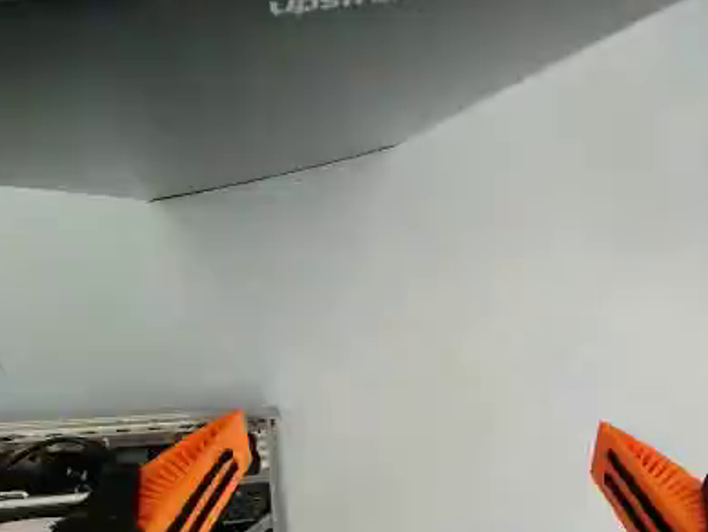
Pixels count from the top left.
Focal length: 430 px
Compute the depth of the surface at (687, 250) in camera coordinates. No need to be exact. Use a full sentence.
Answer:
The surface at (687, 250) sits 43 inches from the camera.
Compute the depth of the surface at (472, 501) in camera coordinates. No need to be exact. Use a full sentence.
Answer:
The surface at (472, 501) sits 40 inches from the camera.
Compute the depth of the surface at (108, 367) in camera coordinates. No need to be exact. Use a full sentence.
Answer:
The surface at (108, 367) sits 33 inches from the camera.
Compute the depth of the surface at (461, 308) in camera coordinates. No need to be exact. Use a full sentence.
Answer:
The surface at (461, 308) sits 39 inches from the camera.
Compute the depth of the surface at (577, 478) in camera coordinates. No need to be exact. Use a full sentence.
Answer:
The surface at (577, 478) sits 43 inches from the camera.
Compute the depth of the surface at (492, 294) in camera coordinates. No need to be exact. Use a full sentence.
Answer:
The surface at (492, 294) sits 39 inches from the camera.
